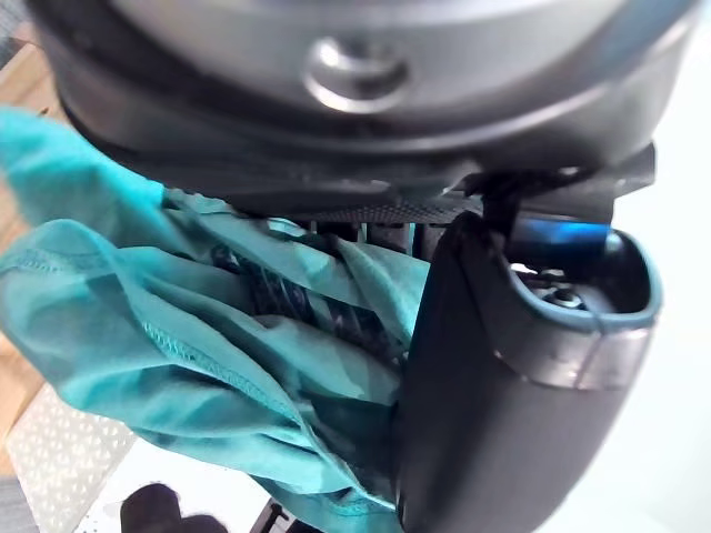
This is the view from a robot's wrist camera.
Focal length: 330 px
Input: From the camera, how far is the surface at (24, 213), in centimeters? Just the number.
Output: 12
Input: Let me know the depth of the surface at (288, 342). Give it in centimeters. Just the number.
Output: 9
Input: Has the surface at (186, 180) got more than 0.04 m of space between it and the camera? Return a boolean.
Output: true
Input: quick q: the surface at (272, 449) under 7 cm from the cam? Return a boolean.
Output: false
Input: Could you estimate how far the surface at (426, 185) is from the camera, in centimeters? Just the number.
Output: 6
